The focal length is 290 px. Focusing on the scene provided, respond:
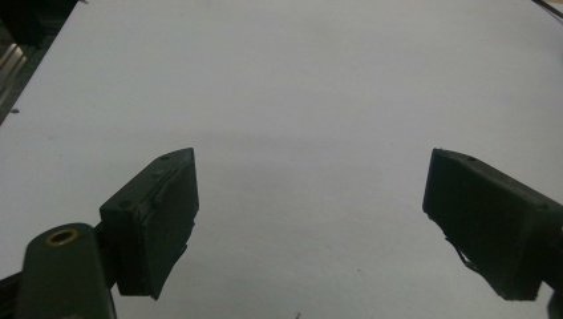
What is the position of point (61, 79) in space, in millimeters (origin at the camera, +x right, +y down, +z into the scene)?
(-150, -55, 194)

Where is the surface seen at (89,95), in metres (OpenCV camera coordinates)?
(-0.127, -0.043, 0.190)

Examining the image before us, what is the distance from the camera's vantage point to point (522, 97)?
0.876 ft

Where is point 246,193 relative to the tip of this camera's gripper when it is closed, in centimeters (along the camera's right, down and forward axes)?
(-3.0, 1.7, 5.1)

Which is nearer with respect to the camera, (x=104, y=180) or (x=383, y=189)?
(x=104, y=180)

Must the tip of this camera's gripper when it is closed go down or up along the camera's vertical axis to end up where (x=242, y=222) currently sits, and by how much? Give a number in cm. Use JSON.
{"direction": "down", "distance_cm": 3.1}

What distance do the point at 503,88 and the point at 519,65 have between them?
0.064m

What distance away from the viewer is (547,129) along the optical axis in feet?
0.797

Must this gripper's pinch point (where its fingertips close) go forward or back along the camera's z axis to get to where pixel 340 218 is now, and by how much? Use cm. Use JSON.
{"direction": "forward", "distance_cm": 5.1}

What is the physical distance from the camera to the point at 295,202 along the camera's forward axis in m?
0.164

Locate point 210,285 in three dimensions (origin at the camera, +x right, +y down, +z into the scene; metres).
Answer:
(-0.033, 0.057, 0.131)

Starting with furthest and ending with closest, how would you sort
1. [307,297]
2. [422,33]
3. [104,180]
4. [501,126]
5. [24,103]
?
[422,33] → [501,126] → [24,103] → [104,180] → [307,297]

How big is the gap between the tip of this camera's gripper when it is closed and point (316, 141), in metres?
0.085

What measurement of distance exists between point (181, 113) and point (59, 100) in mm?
77

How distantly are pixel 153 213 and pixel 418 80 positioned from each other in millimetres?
256

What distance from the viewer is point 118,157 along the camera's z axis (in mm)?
165

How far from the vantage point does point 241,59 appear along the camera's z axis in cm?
23.6

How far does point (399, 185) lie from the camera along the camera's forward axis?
183 mm

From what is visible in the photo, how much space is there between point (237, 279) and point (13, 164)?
13.4cm

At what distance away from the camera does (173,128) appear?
18.4 centimetres

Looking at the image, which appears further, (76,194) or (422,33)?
(422,33)

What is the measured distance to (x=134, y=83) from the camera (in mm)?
203

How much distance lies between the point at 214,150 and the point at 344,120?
96mm

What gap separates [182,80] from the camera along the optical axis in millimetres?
211

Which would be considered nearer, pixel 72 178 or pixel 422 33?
pixel 72 178

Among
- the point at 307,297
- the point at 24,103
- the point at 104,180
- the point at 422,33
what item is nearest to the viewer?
the point at 307,297

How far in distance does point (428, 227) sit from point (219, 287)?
121mm
